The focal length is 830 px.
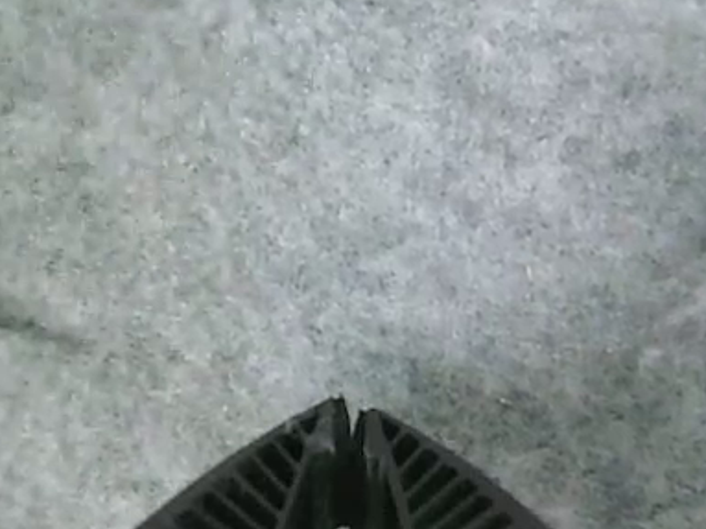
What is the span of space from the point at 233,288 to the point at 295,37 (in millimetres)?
52

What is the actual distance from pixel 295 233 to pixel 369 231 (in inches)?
0.56

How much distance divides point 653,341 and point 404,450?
0.061 meters

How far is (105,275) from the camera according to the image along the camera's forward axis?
15.9 cm

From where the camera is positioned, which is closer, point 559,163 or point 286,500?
point 286,500

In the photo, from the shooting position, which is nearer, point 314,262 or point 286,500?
point 286,500

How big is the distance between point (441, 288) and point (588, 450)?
0.041m

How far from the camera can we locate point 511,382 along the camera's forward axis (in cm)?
15.3

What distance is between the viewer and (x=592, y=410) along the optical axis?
0.151 metres

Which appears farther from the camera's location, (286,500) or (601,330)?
(601,330)

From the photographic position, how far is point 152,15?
0.558 ft

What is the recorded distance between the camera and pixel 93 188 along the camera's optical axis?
0.163 m

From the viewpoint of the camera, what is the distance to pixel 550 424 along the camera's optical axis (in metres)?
0.151

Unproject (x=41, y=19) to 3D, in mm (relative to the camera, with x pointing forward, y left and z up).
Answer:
(170, 61, 48)

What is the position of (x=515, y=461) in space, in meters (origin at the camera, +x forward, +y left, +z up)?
(0.150, -0.030, -0.036)

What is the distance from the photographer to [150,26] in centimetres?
17.0

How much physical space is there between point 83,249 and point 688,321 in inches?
4.54

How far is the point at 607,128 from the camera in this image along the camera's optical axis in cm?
16.4

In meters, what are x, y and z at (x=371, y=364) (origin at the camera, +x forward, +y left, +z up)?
(0.155, -0.003, -0.019)

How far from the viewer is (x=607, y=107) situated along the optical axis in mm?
165

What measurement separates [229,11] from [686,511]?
13.0cm
